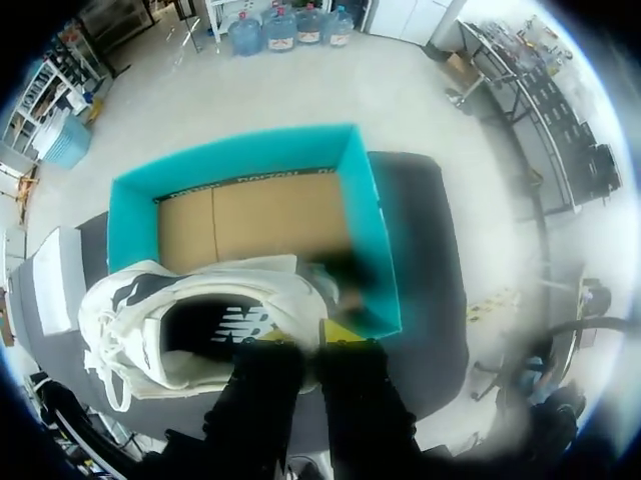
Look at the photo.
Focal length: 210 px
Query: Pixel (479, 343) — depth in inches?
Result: 46.0 inches
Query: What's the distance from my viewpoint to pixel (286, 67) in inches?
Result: 52.3 inches
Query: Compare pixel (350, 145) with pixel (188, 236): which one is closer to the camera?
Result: pixel (350, 145)
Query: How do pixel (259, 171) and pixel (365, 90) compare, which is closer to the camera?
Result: pixel (259, 171)
